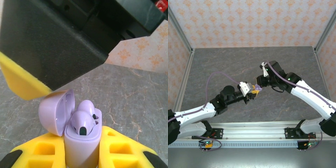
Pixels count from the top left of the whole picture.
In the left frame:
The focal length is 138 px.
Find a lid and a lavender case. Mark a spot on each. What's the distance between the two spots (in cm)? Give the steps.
Lid: pixel (55, 111), depth ≈ 6.9 cm
Lavender case: pixel (80, 155), depth ≈ 6.8 cm
Offset across the image ≈ 2.5 cm
Depth offset = 6.9 − 6.8 = 0.1 cm
Distance = √(offset across the image² + depth offset²) = √(2.5² + 0.1²) = 2.5 cm
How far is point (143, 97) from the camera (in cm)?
45.5
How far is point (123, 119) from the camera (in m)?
0.38
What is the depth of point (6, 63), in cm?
7.0
